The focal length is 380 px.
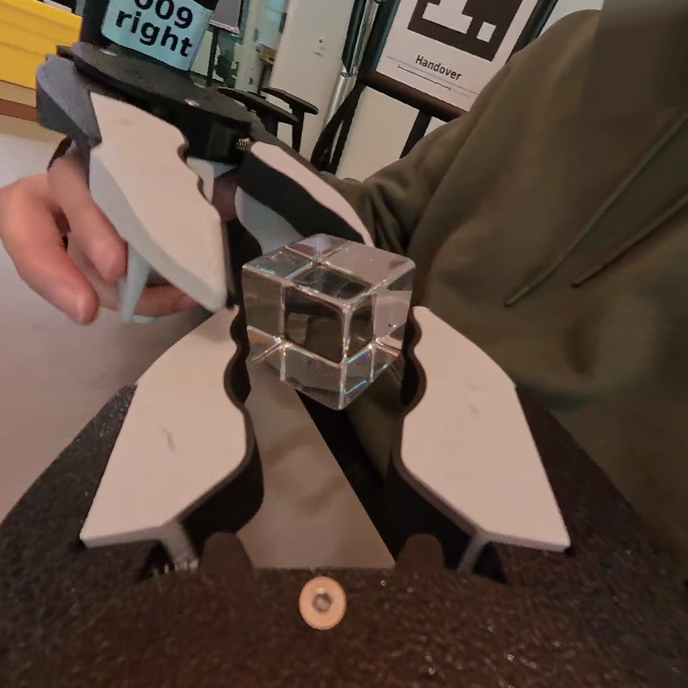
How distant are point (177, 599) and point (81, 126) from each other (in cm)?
12.0

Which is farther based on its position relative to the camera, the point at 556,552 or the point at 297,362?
the point at 297,362

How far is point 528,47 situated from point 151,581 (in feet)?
1.453

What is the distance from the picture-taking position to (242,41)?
163.44 inches

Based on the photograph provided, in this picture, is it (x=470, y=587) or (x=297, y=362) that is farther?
(x=297, y=362)

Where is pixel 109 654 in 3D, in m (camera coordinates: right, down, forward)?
(-0.028, 0.036, 0.043)

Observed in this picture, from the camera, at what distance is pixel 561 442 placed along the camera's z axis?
0.260 ft

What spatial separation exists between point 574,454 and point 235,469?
0.213 feet

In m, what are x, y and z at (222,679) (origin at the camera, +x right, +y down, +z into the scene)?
(-0.014, 0.038, 0.042)

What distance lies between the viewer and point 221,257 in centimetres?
9.5

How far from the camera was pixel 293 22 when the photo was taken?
3337mm

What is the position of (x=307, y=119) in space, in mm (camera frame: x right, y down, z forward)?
(-387, -2271, 3818)

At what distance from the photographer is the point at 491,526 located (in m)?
0.063

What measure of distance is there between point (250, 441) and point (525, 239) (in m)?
0.285

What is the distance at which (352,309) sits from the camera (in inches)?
3.80

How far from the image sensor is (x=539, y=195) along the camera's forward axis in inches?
11.54

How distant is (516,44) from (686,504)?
0.604 meters

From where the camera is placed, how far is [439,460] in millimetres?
74

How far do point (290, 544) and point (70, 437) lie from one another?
127 mm

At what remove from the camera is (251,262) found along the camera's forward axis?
11.0 cm
